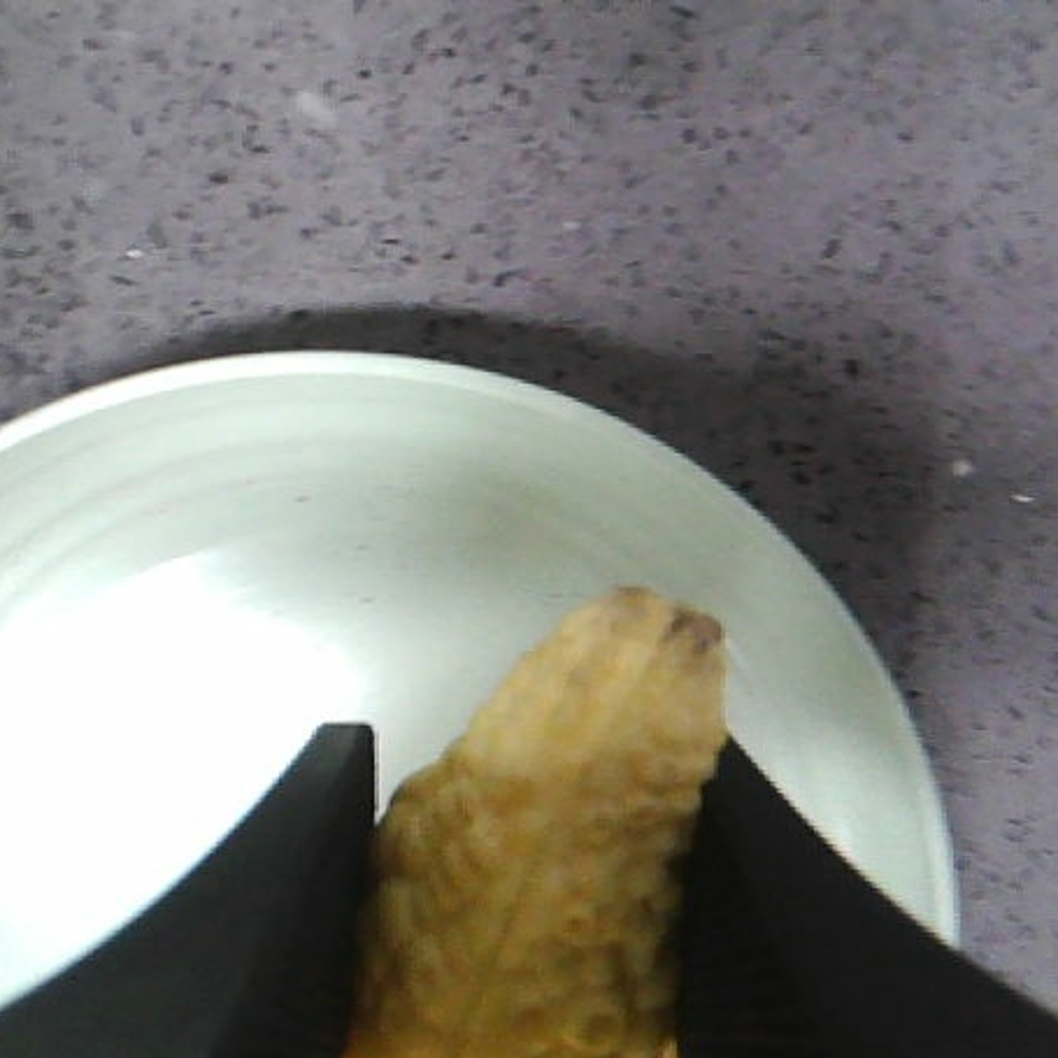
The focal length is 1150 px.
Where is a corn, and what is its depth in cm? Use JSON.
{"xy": [517, 959], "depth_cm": 8.8}
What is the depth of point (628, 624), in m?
0.104
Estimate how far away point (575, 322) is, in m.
0.180
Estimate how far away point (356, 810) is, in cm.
10.1
